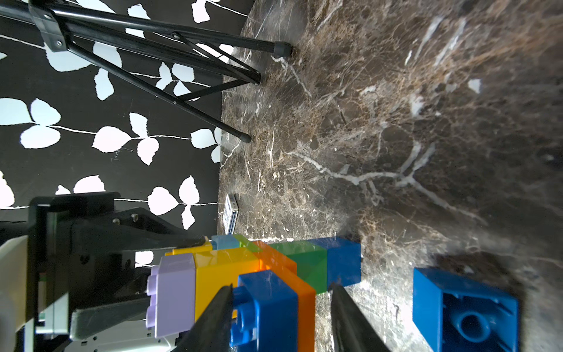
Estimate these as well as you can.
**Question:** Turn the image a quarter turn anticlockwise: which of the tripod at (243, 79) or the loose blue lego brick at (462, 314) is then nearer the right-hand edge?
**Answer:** the loose blue lego brick

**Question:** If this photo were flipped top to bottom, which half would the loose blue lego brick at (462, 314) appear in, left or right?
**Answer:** right

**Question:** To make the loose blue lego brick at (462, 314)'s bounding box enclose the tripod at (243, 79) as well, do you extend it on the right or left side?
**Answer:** left

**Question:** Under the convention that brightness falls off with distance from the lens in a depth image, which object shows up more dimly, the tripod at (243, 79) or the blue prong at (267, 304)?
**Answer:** the tripod

